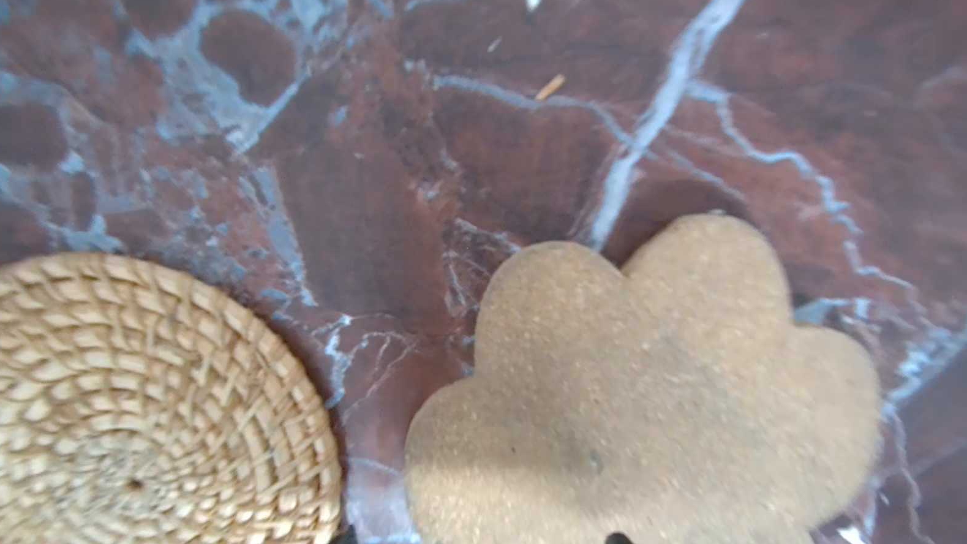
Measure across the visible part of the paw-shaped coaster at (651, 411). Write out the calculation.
Real span ≈ 11.7 cm
Edge pixels: (409, 491), (877, 417)
Span in pixels = √((877 - 409)² + (491 - 417)²) = 474 px
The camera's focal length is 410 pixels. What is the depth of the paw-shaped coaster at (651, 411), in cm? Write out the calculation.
Depth = focal length × real span / span in pixels = 410 × 11.7 / 474 = 10.1 cm
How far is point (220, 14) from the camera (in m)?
0.086
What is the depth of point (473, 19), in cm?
8.7
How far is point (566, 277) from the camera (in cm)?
9.3
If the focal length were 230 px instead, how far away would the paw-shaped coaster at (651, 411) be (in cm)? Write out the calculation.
Depth = focal length × real span / span in pixels = 230 × 11.7 / 474 = 5.7 cm
